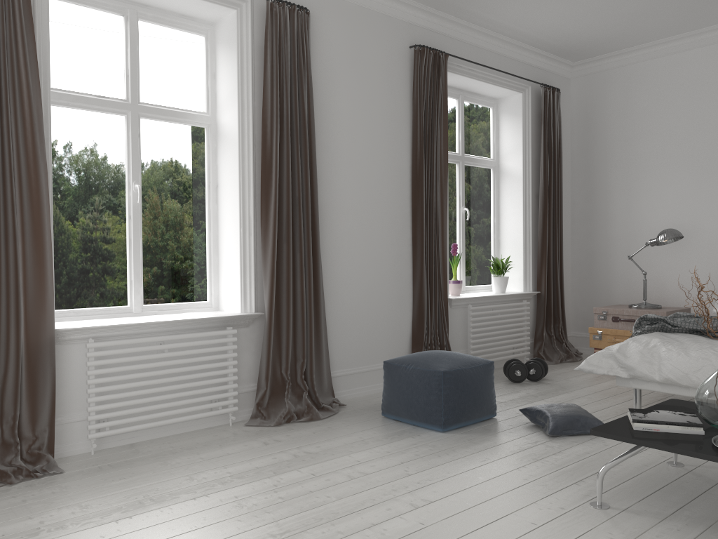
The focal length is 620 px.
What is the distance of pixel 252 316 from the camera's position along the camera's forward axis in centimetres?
394

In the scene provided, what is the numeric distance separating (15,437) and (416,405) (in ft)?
6.92

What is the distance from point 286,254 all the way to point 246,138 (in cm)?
79

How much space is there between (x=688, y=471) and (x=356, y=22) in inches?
141

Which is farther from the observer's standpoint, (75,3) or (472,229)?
(472,229)

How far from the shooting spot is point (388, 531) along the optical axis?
232cm

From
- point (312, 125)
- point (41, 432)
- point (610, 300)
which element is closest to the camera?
point (41, 432)

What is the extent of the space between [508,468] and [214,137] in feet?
9.08

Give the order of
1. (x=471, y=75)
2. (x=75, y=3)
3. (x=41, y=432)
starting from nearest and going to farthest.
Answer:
(x=41, y=432) → (x=75, y=3) → (x=471, y=75)

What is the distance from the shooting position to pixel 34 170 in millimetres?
3046

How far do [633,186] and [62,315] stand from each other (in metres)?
5.18

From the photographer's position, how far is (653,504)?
8.38 feet

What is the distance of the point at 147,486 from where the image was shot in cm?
282

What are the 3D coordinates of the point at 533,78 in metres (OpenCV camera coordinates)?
(1.72, -1.87, 6.12)

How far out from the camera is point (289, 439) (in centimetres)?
352

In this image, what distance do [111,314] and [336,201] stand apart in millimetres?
1691

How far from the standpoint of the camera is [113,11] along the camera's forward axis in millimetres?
3749

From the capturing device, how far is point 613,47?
19.6 ft

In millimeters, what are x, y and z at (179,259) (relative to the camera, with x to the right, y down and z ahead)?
(-1171, -66, 4064)

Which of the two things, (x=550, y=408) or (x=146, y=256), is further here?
(x=146, y=256)

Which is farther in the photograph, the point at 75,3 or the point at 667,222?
the point at 667,222

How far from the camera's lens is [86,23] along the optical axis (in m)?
3.67

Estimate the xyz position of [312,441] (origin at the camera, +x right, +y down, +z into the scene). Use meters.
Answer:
(-0.26, 0.96, 3.49)
